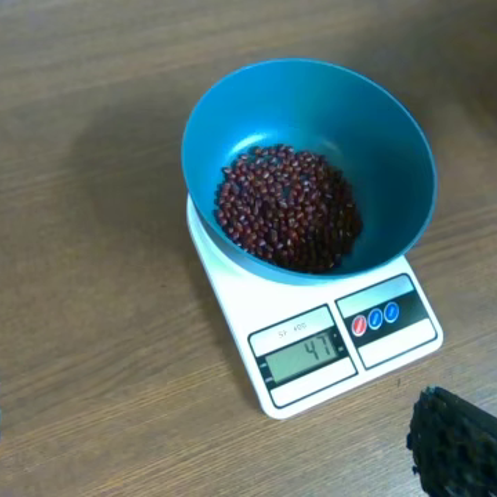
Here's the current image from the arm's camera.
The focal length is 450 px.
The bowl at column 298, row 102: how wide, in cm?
roughly 16.5 centimetres
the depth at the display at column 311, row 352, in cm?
roughly 32.6 centimetres
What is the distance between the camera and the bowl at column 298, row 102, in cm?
roughly 35.1 centimetres
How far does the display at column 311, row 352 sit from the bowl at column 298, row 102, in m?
roughly 0.192 metres
